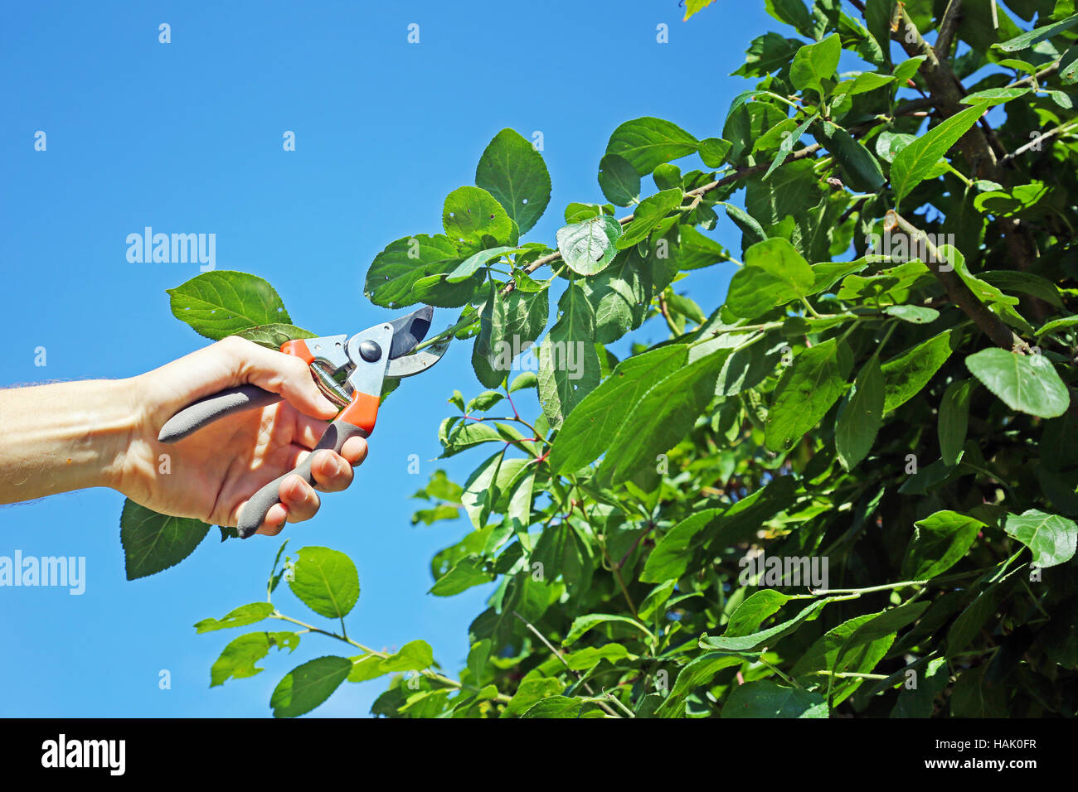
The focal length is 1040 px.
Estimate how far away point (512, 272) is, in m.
0.644
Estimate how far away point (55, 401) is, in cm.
70.6
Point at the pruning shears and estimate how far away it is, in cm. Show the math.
Pixel: (338, 384)
Edge pixels: (162, 441), (451, 335)
Apparent size = √((451 − 162)² + (441 − 335)²) = 308 px
Real size ≈ 21.3 cm
Distance from the camera = focal length × real size / apparent size = 1040 × 21.3 / 308 = 71.9 cm
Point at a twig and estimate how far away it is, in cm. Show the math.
Pixel: (689, 193)
Edge pixels: (499, 292), (818, 143)
Apparent size = √((818 − 499)² + (292 − 143)²) = 352 px
Real size ≈ 23.2 cm
Distance from the camera = focal length × real size / apparent size = 1040 × 23.2 / 352 = 68.5 cm
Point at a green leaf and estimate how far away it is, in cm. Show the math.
Pixel: (568, 357)
Edge pixels: (556, 427), (580, 287)
Apparent size = √((580 − 556)² + (427 − 287)²) = 142 px
Real size ≈ 8.7 cm
Distance from the camera = focal length × real size / apparent size = 1040 × 8.7 / 142 = 63.7 cm
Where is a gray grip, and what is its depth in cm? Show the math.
Pixel: (304, 470)
Edge pixels: (236, 529), (351, 423)
Apparent size = √((351 − 236)² + (529 − 423)²) = 156 px
Real size ≈ 10.3 cm
Distance from the camera = focal length × real size / apparent size = 1040 × 10.3 / 156 = 68.7 cm
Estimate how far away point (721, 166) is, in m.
0.706
